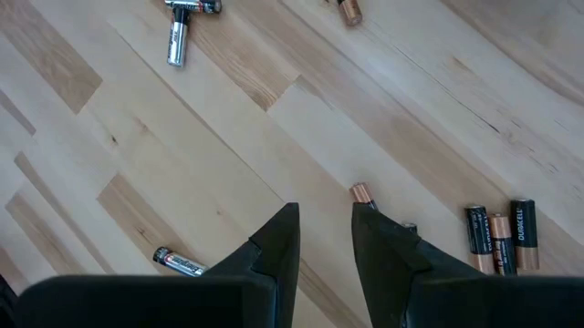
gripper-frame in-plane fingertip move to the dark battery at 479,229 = 12.1 cm to the right, 6.0 cm down
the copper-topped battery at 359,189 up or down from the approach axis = Down
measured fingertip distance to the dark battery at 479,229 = 16.0 cm
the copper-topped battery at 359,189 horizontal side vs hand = Right
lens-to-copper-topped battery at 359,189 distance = 23.2 cm
